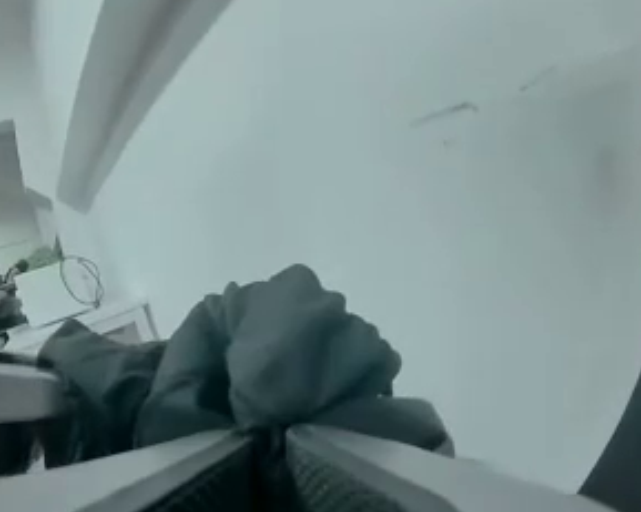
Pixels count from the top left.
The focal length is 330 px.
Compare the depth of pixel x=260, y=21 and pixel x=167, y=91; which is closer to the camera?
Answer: pixel x=260, y=21
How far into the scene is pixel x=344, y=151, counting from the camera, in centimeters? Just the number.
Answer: 43.1
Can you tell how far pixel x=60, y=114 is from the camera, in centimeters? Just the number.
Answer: 103.3
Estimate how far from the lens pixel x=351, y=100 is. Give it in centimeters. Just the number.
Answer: 40.2
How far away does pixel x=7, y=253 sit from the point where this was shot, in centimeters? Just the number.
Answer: 409.6
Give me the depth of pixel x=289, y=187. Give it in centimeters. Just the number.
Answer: 51.7
